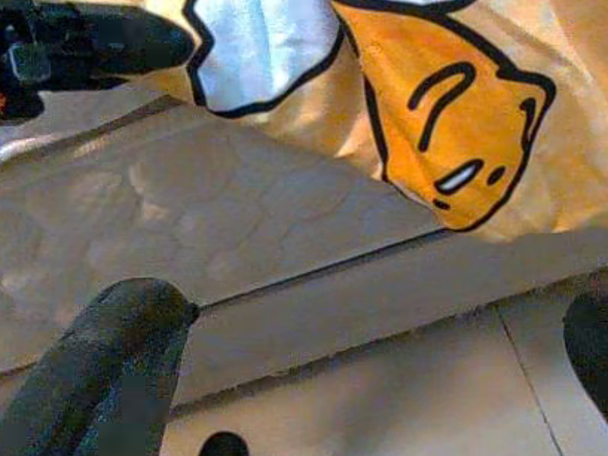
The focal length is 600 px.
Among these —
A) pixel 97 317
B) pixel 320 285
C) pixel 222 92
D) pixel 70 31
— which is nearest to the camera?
pixel 97 317

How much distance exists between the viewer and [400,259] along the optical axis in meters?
0.53

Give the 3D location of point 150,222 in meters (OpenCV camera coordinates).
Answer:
(-0.101, -0.003, 0.405)

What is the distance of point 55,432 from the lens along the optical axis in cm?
6.3

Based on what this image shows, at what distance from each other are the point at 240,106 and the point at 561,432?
56.0 cm

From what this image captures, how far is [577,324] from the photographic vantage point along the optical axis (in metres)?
0.10

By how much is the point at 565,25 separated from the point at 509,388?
0.51 meters

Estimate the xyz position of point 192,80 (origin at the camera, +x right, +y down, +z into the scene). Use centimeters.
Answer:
(-5.5, -7.3, 30.6)

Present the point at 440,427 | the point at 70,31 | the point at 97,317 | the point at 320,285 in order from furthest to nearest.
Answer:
the point at 440,427 → the point at 320,285 → the point at 70,31 → the point at 97,317

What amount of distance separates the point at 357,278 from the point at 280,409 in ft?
0.95

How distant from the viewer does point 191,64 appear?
30.2 centimetres

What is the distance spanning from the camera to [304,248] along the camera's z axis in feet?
1.56

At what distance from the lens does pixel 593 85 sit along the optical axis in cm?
31.3

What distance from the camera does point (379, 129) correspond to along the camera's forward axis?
342 mm

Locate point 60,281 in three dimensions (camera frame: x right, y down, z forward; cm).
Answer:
(-17.3, 3.9, 43.9)

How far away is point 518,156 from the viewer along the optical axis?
32.1 centimetres

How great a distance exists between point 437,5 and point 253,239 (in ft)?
0.74

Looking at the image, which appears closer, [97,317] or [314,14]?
[97,317]

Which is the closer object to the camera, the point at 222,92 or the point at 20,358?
the point at 222,92

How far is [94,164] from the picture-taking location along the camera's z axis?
1.170 ft

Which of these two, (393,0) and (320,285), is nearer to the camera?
(393,0)

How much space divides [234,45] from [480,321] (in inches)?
21.52

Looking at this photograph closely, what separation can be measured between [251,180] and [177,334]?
299 millimetres
